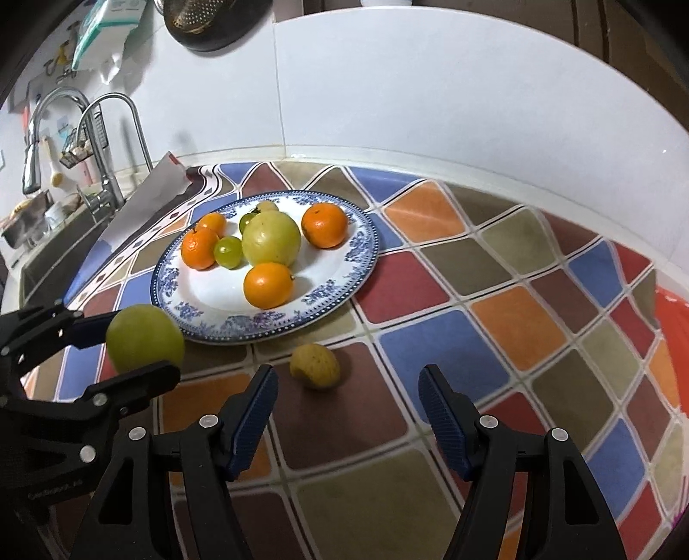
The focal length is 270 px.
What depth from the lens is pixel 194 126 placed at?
13.15 inches

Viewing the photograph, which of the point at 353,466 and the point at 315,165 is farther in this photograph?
the point at 315,165

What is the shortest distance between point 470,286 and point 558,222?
144 millimetres

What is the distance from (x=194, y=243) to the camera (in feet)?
0.677

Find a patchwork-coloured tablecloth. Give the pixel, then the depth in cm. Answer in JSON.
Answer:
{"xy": [495, 310], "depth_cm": 18.4}

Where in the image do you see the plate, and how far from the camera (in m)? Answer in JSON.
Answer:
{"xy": [357, 241], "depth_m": 0.230}

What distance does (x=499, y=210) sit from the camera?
0.233 metres

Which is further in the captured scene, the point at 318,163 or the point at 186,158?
the point at 186,158

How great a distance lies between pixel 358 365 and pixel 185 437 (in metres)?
0.112

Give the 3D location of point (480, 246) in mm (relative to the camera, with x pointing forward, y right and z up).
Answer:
(241, 133, 50)

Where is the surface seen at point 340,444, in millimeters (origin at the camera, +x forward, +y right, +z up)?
(125, -4, -78)

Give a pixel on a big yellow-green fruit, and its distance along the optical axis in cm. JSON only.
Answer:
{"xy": [271, 239], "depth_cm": 18.8}

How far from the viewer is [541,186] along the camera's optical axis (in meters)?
0.222

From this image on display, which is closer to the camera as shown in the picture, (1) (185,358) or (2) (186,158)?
(1) (185,358)

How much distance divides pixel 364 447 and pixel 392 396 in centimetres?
3.4

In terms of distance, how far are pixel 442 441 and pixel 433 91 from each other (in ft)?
0.976

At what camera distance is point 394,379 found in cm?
15.1

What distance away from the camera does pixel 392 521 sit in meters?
0.093

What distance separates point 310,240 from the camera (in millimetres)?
226

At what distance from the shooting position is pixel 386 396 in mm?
144

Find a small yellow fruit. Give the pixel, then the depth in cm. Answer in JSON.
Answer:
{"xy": [314, 366], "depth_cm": 13.6}
